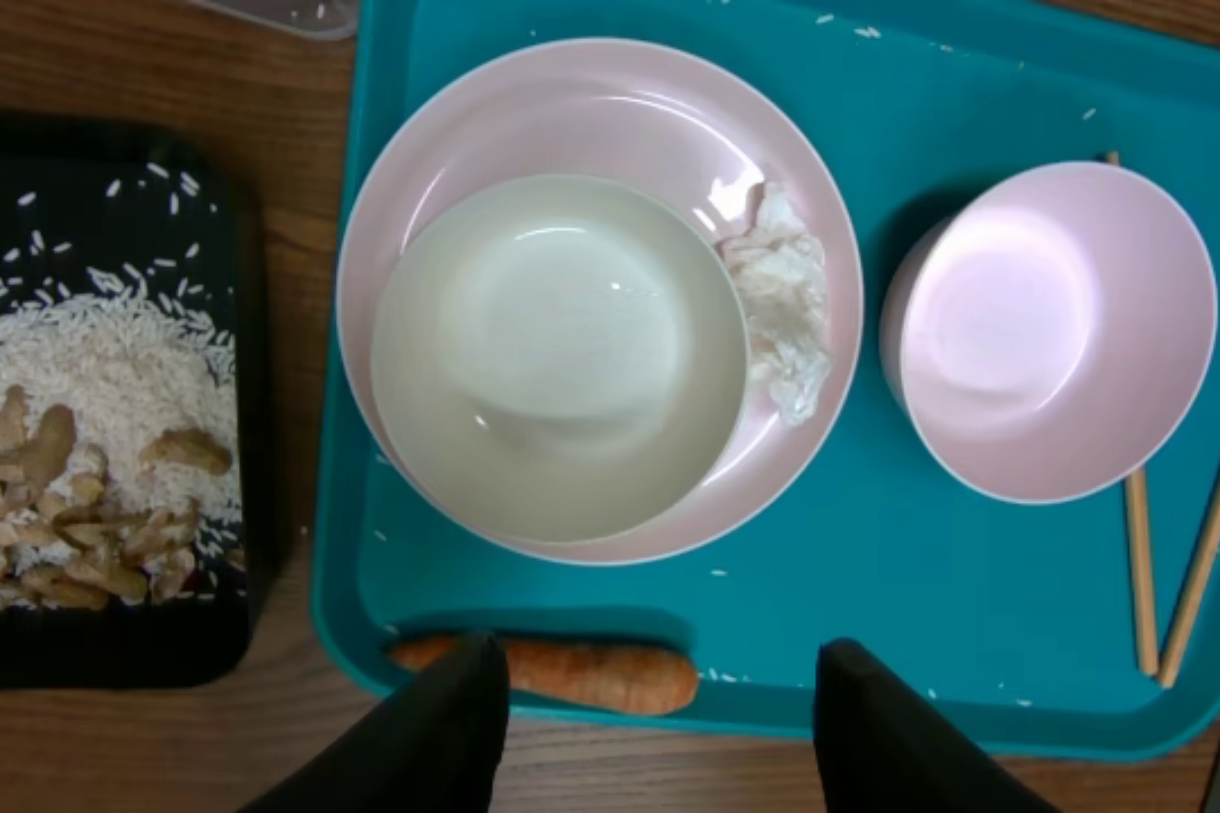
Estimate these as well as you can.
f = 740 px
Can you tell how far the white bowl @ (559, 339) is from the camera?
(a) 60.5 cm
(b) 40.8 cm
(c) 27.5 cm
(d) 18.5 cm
c
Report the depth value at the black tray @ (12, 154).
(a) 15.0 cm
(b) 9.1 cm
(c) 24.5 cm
c
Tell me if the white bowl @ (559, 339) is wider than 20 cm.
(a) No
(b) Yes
a
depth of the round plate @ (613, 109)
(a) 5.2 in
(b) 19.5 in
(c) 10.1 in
c
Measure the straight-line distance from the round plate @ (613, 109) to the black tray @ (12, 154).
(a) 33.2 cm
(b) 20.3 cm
b
